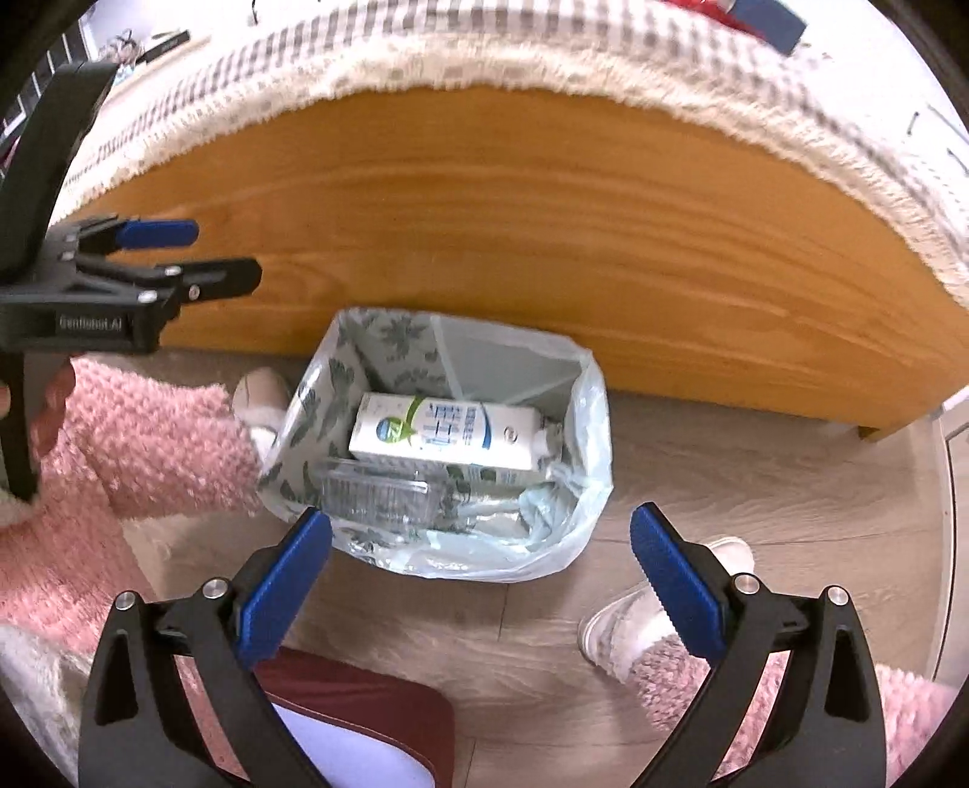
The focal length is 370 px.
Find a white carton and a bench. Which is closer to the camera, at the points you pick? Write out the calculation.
White carton: pixel (446, 434), depth ≈ 39.7 cm
Bench: pixel (545, 231), depth ≈ 24.0 cm
Compare the depths: 24.0 < 39.7
Closer to the camera: bench
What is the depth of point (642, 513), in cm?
10.4
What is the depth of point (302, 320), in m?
0.394
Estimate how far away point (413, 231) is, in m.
0.258
